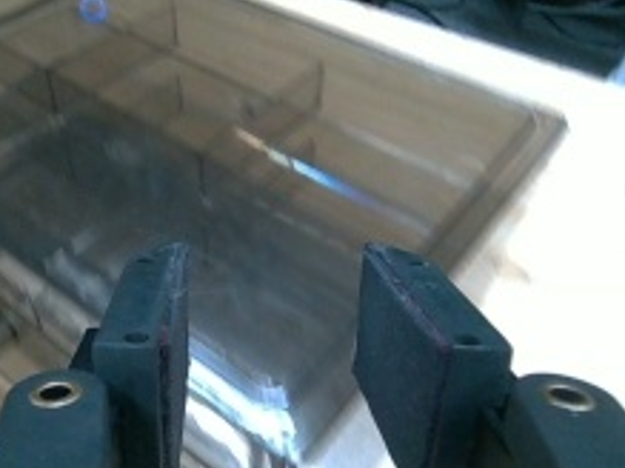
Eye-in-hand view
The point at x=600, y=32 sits 171 centimetres from the camera.
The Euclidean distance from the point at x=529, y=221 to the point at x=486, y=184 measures 15 centimetres.
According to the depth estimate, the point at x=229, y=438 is 12 centimetres from the camera.
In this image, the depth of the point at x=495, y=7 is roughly 178 centimetres.
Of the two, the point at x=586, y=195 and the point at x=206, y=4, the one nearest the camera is the point at x=206, y=4.
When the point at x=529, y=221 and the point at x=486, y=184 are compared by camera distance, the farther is the point at x=529, y=221.
